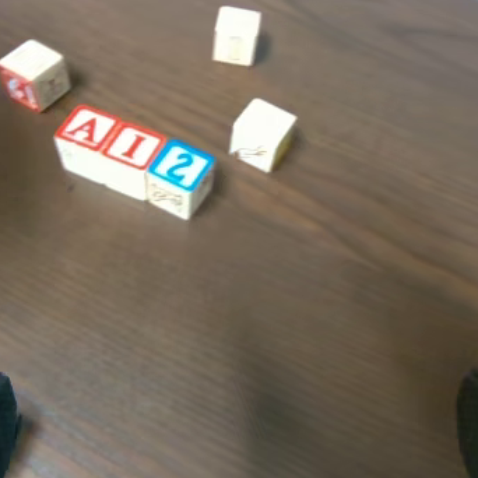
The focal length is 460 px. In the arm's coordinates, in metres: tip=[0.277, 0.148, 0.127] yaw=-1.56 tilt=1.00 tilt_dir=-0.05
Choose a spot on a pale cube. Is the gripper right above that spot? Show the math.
Pale cube: at (182, 171)
Going straight down, the gripper lands at: (202, 474)
Error right in the image ≈ -0.018 m
Error up in the image ≈ 0.152 m
Image right, in the arm's axes = (cos(yaw), sin(yaw)) = (cos(-1.56), sin(-1.56)) = (0.011, -1.000)
Image up, in the arm's axes = (-sin(yaw), cos(yaw)) = (1.000, 0.011)
Move = error right × image right + error up × image up = -0.018 × (0.011, -1.000) + 0.152 × (1.000, 0.011) = (0.152, 0.020) m
New position = tip + move = (0.277, 0.148) + (0.152, 0.020) = (0.429, 0.168) m
Distance to move = √(0.152² + 0.020²) = 0.153 m
Lined up (within 0.02 m)? 0.153 ≥ 0.02, so no
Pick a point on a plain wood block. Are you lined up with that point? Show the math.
Plain wood block: at (32, 70)
Going straight down, the gripper lands at: (202, 474)
Error right in the image ≈ -0.118 m
Error up in the image ≈ 0.223 m
Image right, in the arm's axes = (cos(yaw), sin(yaw)) = (cos(-1.56), sin(-1.56)) = (0.011, -1.000)
Image up, in the arm's axes = (-sin(yaw), cos(yaw)) = (1.000, 0.011)
Move = error right × image right + error up × image up = -0.118 × (0.011, -1.000) + 0.223 × (1.000, 0.011) = (0.222, 0.120) m
New position = tip + move = (0.277, 0.148) + (0.222, 0.120) = (0.499, 0.268) m
Distance to move = √(0.222² + 0.120²) = 0.252 m
Lined up (within 0.02 m)? 0.252 ≥ 0.02, so no
